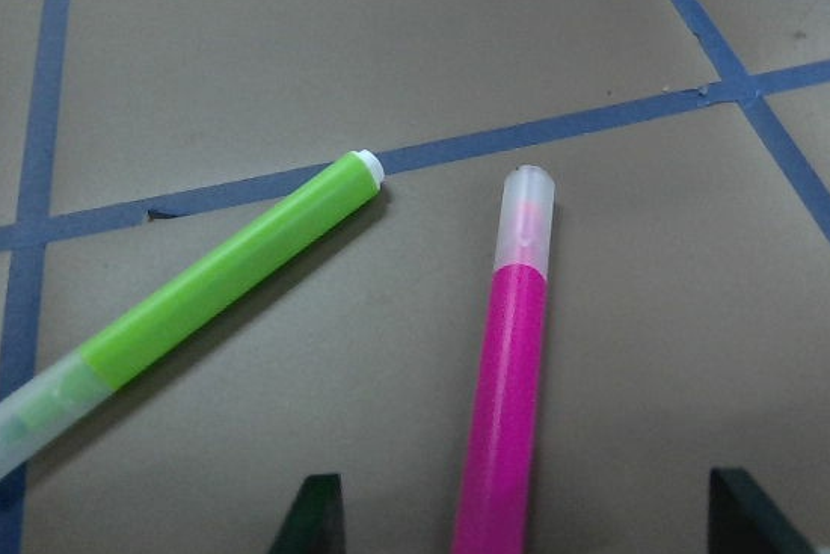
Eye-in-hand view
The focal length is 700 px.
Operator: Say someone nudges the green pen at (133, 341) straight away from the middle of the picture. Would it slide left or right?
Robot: left
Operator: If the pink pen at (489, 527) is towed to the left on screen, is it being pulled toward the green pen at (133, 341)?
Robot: yes
